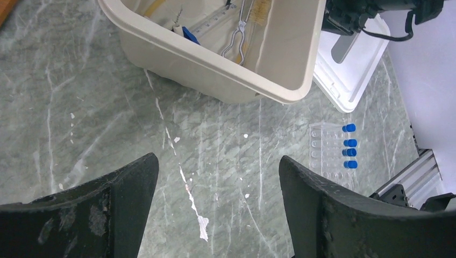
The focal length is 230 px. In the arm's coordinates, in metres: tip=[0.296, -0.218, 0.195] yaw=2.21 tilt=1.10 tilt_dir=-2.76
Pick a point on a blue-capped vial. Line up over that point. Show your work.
Blue-capped vial: pixel (350, 164)
Where the gripper would land: (160, 161)
Error right in the image ≈ 0.274 m
Error up in the image ≈ 0.000 m
Image right, in the arm's axes = (cos(yaw), sin(yaw)) = (cos(2.21), sin(2.21)) = (-0.597, 0.803)
Image up, in the arm's axes = (-sin(yaw), cos(yaw)) = (-0.803, -0.597)
Move = error right * image right + error up * image up = 0.274 * (-0.597, 0.803) + 0.000 * (-0.803, -0.597) = (-0.164, 0.220) m
Target = tip + move = (0.296, -0.218) + (-0.164, 0.220) = (0.132, 0.002) m
Distance to move = sqrt((-0.164)^2 + 0.220^2) = 0.274 m
Lined up before the move (within 0.02 m)? 0.274 >= 0.02, so no
